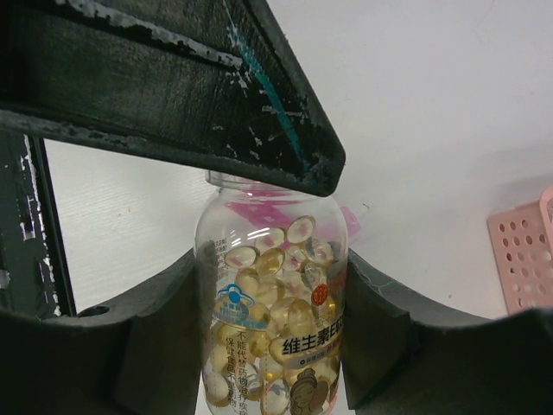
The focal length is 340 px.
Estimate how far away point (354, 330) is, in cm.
10.4
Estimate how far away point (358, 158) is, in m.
0.366
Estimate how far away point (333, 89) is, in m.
0.378
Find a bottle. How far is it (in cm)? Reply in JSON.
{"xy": [271, 244], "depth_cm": 9.7}
